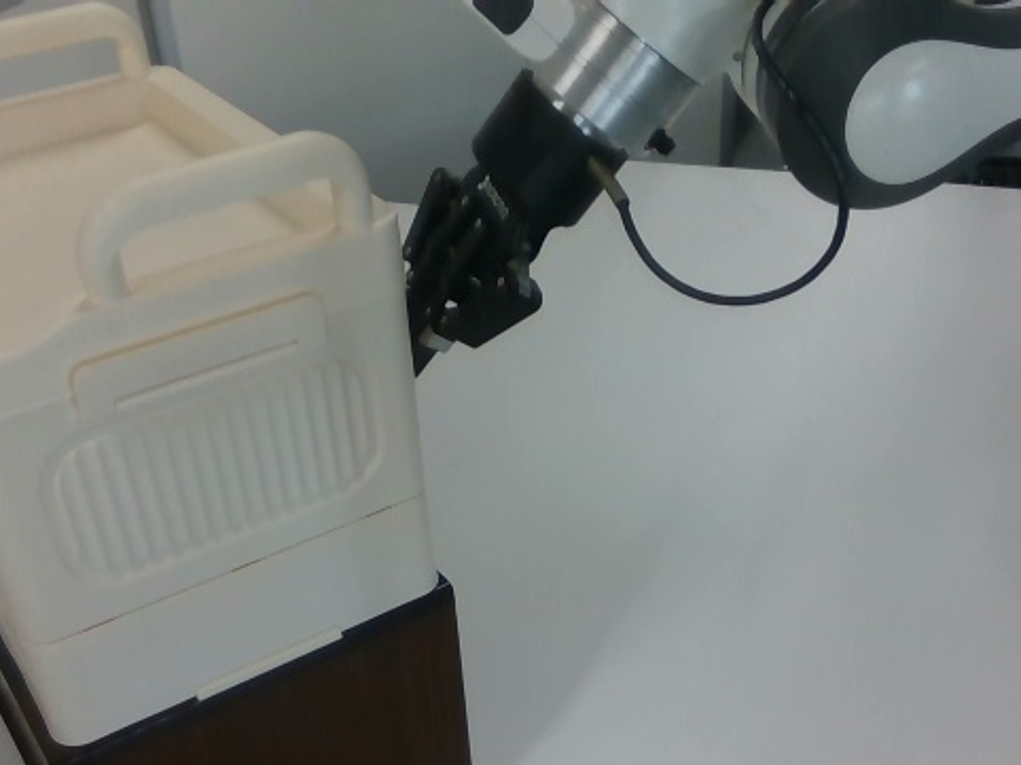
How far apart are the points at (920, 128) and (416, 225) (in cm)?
30.4
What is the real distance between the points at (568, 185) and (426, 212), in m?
0.114
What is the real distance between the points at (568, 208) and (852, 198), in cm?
15.3
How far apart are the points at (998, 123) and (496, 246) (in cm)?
26.1
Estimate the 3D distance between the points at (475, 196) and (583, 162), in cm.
7.3
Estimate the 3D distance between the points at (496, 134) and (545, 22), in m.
0.063
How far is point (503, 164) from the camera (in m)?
0.693
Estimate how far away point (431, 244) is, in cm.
75.3
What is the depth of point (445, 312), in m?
0.730
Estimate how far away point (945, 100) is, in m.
0.597
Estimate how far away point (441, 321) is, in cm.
72.8
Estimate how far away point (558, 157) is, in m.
0.686
